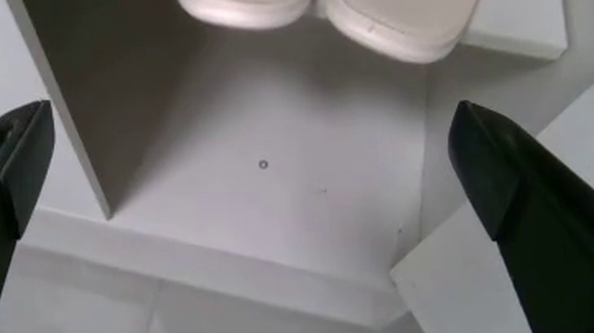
How far away from the viewer does the spot at pixel (435, 294) sit?

Its depth is about 15.7 inches.

Which is nearer to us in this shot, the bottom compartment floor @ (255, 163) or the spot at pixel (73, 281)?

Closer: the bottom compartment floor @ (255, 163)

Depth estimate for the spot at pixel (425, 214), please.

Its depth is about 18.5 inches.

Distance between the bottom compartment floor @ (255, 163) and the spot at pixel (150, 207) please

Best guess: 4.0 inches.

camera to the spot at pixel (214, 276) distance pls

22.9 inches from the camera.

Need the closer of the spot at pixel (115, 138) and the spot at pixel (547, 181) to the camera.

I'd say the spot at pixel (547, 181).

